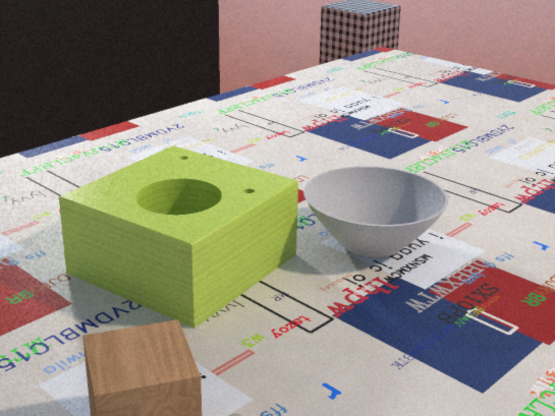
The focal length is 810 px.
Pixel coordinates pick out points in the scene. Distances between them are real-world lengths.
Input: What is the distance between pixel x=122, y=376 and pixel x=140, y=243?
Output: 4.4 inches
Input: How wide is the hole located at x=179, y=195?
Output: 1.8 inches
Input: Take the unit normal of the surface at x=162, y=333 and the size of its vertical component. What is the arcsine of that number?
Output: 90 degrees
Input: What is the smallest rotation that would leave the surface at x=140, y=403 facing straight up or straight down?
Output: 90 degrees
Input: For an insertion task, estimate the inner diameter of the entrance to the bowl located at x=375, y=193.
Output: 3.2 inches
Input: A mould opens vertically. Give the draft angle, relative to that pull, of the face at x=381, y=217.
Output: 41 degrees
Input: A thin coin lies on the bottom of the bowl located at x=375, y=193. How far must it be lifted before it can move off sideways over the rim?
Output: 1.2 inches
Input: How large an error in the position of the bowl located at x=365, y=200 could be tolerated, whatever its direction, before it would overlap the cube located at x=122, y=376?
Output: 5.3 inches
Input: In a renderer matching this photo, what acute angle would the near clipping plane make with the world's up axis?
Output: 26 degrees
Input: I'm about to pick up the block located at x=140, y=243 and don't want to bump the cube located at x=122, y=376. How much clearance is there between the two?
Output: 2.1 inches
